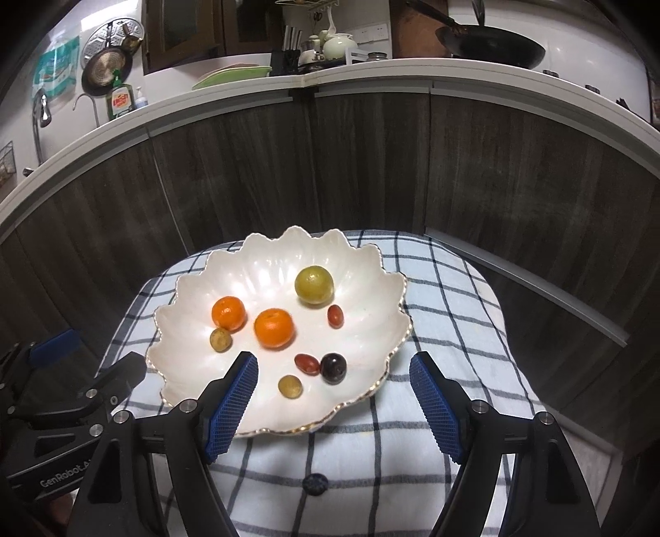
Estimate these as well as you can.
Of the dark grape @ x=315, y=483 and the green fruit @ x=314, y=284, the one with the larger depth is the green fruit.
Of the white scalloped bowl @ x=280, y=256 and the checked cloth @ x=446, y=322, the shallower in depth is the checked cloth.
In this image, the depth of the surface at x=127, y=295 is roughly 48.1 cm.
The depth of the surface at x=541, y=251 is 37.0 cm.
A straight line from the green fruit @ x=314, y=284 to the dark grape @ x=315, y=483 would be 21.5 cm long.
